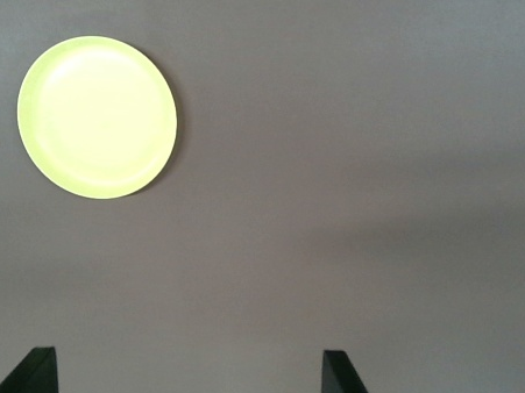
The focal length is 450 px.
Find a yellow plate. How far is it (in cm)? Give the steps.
Location: (97, 108)
Endpoints: (38, 58), (155, 175)
Apparent span = √((155 − 38)² + (175 − 58)²) = 165 px
Actual span ≈ 19.0 cm
Distance = focal length × actual span ÷ apparent span = 450 × 19.0 ÷ 165 = 51.8 cm
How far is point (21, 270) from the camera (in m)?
0.590
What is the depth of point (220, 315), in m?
0.593
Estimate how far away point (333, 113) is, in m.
0.525
